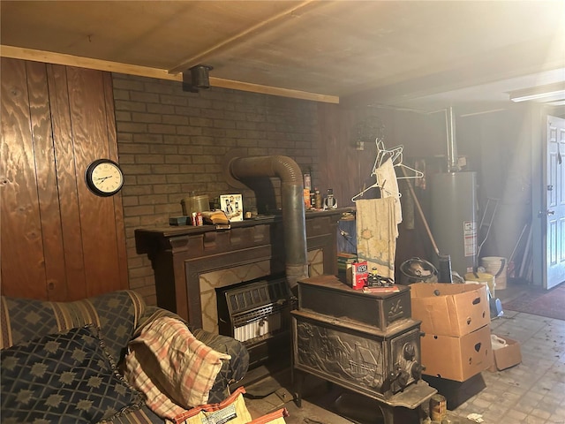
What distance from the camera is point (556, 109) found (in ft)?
18.1

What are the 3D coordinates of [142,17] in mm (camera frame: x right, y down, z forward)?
(-683, -950, 2012)

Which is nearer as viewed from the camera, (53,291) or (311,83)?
(53,291)

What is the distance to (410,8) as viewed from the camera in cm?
205

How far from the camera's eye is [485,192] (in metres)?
5.67

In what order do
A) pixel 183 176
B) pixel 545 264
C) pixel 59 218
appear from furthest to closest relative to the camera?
1. pixel 545 264
2. pixel 183 176
3. pixel 59 218

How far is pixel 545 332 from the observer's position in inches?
145

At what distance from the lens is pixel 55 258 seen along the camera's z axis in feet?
8.30

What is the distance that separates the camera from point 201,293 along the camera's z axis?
9.50 ft

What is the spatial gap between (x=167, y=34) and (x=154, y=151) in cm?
89

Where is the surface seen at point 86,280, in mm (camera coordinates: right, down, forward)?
(-1265, 441, 2654)

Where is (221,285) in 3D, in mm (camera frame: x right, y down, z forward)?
(-450, 540, 3020)

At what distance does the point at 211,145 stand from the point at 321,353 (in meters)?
1.74

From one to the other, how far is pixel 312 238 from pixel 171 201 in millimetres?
1250

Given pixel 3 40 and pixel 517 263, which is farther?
pixel 517 263

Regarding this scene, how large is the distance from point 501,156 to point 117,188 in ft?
16.3

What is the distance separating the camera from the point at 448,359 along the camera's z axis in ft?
8.50

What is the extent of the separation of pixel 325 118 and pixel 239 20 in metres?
2.06

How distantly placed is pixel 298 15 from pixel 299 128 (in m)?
1.78

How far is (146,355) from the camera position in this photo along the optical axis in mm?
2213

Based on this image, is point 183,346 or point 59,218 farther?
point 59,218

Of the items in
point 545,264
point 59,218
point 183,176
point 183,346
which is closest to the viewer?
point 183,346

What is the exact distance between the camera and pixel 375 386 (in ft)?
7.30
